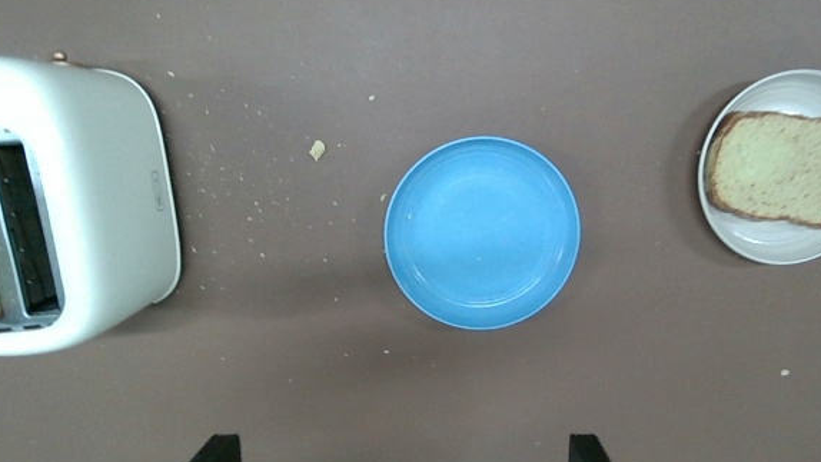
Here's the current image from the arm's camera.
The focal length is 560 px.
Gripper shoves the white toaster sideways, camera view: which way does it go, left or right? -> Left.
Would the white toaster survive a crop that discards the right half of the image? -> Yes.
